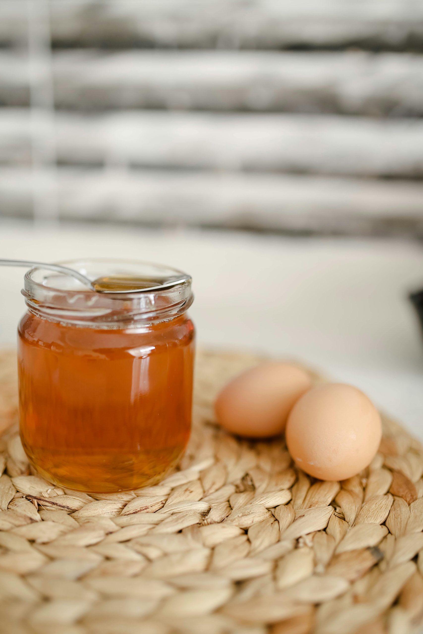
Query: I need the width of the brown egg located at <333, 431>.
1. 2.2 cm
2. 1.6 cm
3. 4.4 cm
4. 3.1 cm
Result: 3.
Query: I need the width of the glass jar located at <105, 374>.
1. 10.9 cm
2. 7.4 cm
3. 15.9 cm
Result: 2.
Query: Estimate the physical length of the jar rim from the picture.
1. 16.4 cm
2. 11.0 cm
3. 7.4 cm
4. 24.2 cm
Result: 3.
